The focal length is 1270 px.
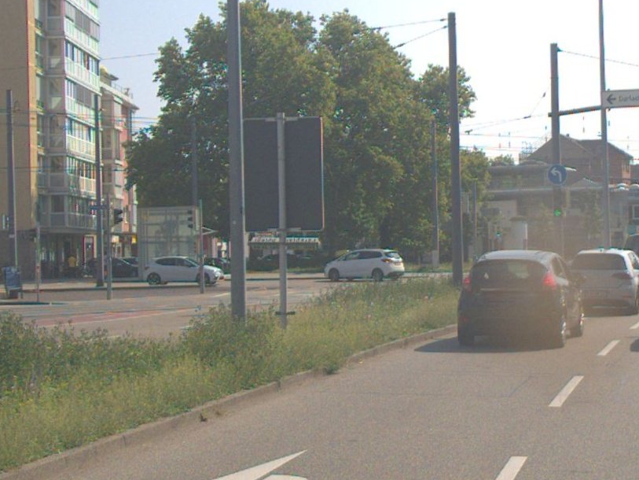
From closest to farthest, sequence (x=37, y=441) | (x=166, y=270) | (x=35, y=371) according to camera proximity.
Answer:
(x=37, y=441)
(x=35, y=371)
(x=166, y=270)

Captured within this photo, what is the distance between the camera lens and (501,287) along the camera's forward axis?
19044 mm

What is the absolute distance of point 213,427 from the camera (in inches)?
434

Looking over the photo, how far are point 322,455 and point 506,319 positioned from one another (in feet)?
33.0

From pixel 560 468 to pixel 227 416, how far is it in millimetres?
3824

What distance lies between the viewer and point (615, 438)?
401 inches

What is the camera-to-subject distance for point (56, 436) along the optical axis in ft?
30.3

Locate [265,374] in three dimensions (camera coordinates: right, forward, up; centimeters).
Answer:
(-56, 1350, -136)

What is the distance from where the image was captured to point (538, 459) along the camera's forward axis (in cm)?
923

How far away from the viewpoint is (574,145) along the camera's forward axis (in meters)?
37.1

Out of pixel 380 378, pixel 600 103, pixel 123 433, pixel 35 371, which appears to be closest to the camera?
pixel 123 433

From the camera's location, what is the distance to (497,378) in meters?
14.7

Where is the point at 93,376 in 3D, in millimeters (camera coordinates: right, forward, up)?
(-1995, 11473, -1157)

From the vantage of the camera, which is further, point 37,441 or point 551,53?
point 551,53

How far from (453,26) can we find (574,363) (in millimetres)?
17183

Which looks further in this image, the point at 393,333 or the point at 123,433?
the point at 393,333

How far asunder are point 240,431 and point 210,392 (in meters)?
1.27

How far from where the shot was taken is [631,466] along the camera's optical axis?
8754mm

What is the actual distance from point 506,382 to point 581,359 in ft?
10.0

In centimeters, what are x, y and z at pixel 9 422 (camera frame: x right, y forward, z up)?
(-205, 860, -116)

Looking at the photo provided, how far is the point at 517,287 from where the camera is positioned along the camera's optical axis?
18.9 meters

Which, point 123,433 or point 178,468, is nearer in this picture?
point 178,468

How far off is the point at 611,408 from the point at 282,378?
3.66m
